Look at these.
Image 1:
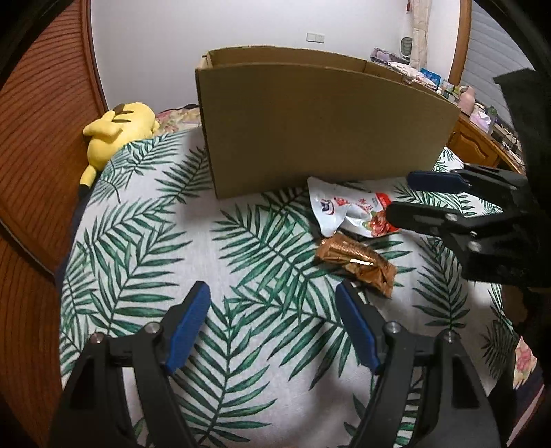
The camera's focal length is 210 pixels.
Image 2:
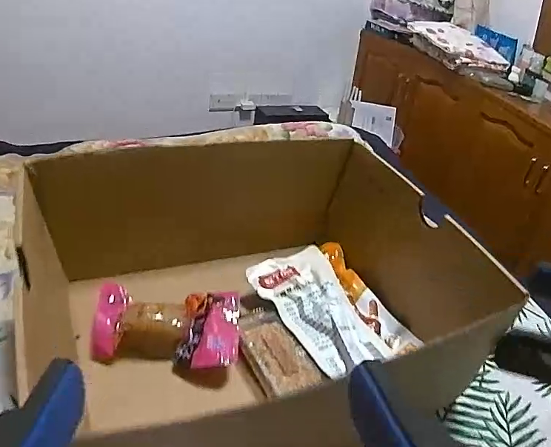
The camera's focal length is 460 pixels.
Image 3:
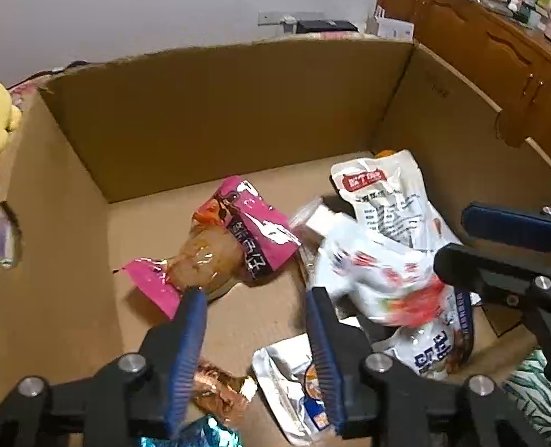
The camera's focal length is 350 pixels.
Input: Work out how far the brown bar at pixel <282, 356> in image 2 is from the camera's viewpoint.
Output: 34.0 cm
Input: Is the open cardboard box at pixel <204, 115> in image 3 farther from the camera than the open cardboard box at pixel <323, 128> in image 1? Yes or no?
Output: yes
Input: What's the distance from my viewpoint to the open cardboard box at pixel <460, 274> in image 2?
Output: 33.3 cm
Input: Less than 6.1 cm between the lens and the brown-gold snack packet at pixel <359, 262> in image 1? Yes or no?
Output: no
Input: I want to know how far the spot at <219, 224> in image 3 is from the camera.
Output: 24.5 cm
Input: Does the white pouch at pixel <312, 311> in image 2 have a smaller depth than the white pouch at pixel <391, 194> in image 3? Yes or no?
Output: no
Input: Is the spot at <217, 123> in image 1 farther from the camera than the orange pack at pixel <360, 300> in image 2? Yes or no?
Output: no
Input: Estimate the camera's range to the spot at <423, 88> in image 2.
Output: 186.7 cm
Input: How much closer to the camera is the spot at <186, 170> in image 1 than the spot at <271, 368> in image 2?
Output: 10.0 cm
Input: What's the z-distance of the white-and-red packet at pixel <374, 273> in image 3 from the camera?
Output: 21.0 cm
